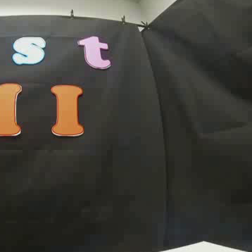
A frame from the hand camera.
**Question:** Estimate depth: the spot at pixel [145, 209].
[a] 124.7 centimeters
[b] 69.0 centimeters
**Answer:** [a] 124.7 centimeters

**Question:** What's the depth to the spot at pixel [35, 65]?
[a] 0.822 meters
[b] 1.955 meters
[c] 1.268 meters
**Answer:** [c] 1.268 meters

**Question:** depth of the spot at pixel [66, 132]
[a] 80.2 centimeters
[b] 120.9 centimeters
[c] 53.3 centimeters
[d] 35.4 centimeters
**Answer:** [b] 120.9 centimeters

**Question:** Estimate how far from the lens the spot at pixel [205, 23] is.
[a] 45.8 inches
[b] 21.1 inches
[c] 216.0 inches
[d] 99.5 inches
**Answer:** [a] 45.8 inches

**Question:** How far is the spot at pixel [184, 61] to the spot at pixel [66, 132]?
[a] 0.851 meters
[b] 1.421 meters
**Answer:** [a] 0.851 meters

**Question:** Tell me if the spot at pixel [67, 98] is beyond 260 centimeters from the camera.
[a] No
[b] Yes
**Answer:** [a] No

